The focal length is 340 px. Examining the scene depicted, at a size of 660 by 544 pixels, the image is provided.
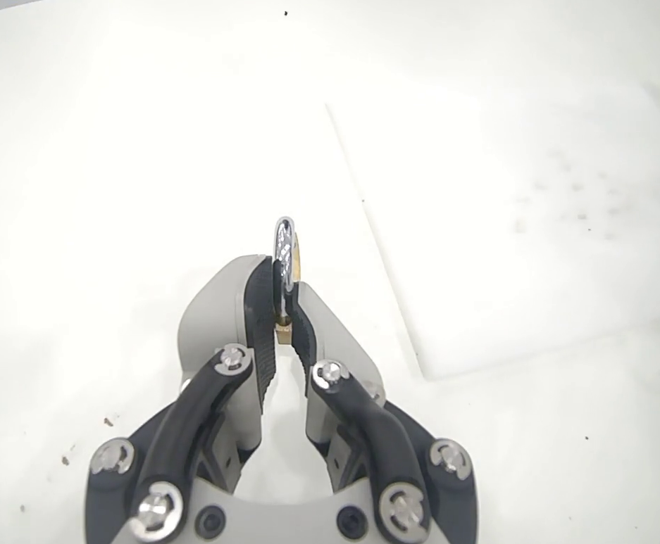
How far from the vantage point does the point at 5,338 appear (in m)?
0.14

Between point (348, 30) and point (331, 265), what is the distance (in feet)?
0.71

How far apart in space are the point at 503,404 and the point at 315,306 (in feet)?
0.44

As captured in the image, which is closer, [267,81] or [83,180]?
[83,180]

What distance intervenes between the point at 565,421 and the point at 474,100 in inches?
9.11

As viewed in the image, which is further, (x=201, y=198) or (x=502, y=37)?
(x=502, y=37)

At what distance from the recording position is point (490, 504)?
16.2cm

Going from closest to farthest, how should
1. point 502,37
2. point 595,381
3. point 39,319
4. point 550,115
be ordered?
point 39,319
point 595,381
point 550,115
point 502,37

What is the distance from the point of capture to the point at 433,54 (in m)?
0.29

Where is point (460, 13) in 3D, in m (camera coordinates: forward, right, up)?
(0.326, 0.120, 0.239)

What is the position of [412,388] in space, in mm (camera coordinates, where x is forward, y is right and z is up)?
(177, 43, -61)

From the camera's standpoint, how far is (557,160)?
0.869 feet

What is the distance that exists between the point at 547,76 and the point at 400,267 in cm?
24.5

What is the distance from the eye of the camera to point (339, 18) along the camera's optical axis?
0.29 metres

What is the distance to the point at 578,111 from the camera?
29.5 cm

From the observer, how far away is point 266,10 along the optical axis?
0.28 metres

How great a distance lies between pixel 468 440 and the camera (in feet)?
0.56
